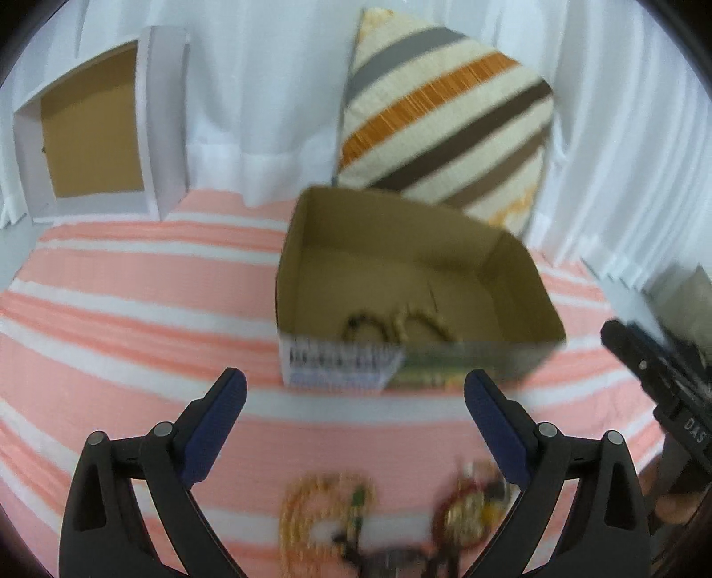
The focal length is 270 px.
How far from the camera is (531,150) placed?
366 millimetres

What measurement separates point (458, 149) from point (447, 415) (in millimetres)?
356

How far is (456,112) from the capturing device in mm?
319

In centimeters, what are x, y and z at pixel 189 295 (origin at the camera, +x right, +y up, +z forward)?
(-18.4, -0.2, 26.9)

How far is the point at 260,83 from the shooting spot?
28.9 centimetres

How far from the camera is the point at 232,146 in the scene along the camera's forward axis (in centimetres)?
38.2

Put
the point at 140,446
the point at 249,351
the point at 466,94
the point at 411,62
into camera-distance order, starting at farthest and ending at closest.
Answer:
the point at 466,94, the point at 411,62, the point at 249,351, the point at 140,446

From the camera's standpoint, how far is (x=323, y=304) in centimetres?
29.8

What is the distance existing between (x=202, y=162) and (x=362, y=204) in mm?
320

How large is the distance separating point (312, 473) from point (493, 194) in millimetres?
456

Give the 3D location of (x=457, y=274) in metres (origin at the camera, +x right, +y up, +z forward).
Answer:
(0.153, 0.029, 0.388)

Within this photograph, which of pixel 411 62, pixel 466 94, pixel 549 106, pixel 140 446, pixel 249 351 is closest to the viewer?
pixel 140 446

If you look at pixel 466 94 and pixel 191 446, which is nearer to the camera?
pixel 191 446

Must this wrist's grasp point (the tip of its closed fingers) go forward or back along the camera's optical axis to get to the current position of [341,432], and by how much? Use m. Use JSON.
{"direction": "forward", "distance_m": 0.078}

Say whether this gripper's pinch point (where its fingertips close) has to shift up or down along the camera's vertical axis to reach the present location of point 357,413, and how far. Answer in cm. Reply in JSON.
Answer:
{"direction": "down", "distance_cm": 6.8}

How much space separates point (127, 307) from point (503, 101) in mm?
602

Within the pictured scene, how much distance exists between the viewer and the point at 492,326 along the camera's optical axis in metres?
0.331

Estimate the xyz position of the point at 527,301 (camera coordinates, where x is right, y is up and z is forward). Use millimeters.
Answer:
(217, -9, 294)

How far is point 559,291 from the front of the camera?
17.57 inches

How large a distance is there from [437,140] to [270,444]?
1.371 feet

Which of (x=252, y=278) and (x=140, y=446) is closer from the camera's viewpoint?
(x=140, y=446)

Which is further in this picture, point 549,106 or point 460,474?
point 549,106

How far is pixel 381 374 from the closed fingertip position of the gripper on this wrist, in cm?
8.9

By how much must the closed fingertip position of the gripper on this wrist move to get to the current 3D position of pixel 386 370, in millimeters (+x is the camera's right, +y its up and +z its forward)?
(26, -24, 76)

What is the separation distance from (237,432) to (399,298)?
231 mm

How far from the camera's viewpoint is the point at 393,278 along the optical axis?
35.0 cm

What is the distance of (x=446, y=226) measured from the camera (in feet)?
1.107
